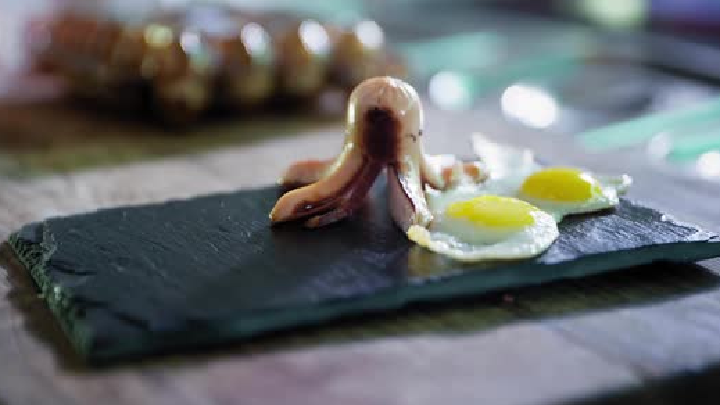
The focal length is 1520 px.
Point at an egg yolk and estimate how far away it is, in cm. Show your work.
Pixel: (494, 211)
Opposite edges: (447, 208), (534, 218)
Size in the image = sqrt((534 - 447)**2 + (218 - 208)**2) = 88 px
Physical size ~ 2.7 cm
Depth = focal length * physical size / size in the image = 1520 * 2.7 / 88 = 46.6 cm
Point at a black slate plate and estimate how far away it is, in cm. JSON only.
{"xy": [287, 266], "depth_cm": 44.9}
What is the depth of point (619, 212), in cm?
49.1
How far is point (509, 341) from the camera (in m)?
0.42
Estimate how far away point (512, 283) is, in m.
0.45
